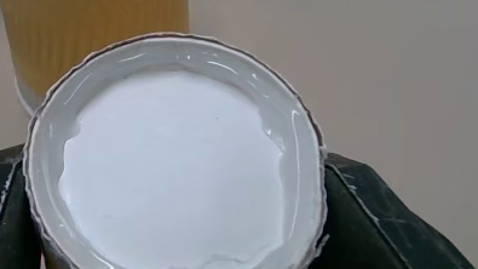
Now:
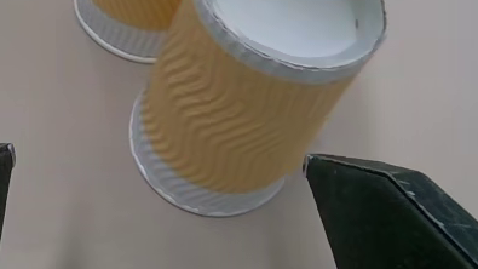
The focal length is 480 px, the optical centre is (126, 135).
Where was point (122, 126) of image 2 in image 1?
hidden
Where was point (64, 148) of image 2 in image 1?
out of view
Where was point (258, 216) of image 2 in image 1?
out of view
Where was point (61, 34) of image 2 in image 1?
out of view
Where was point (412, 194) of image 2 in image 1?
on the gripper
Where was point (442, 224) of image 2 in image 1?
on the gripper
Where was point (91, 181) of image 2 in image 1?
out of view
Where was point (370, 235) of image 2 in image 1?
on the gripper
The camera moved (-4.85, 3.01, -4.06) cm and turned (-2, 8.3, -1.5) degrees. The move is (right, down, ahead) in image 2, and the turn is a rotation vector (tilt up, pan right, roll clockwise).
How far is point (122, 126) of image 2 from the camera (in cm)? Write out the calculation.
In image 1: hidden, so can't triangulate
Depth by eye ≈ 20.6 cm
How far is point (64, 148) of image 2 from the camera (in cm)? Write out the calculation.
In image 1: out of view, so can't triangulate
Depth by eye ≈ 19.8 cm
